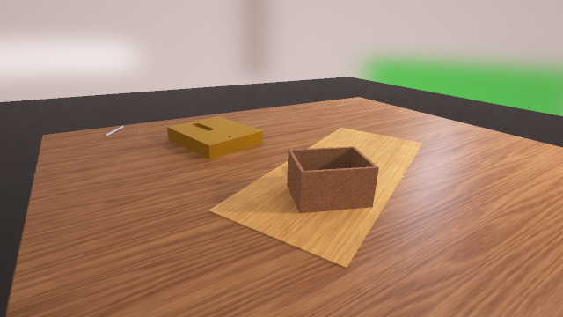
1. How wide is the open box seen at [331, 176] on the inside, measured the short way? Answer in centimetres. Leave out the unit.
7.8
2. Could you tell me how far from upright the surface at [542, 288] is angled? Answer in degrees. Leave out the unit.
90
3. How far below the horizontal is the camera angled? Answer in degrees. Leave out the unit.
23
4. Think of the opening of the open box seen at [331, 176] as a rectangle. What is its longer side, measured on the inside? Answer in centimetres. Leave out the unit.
10.3
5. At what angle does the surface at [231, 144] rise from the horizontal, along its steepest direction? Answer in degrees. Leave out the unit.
89
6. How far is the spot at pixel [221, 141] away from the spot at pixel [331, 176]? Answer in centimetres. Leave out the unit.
28.5
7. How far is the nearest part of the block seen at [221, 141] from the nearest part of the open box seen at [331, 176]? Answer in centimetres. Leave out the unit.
18.4
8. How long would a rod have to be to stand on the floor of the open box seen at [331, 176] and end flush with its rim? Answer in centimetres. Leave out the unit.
6.0
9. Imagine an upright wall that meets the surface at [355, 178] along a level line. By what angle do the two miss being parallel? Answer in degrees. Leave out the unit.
0
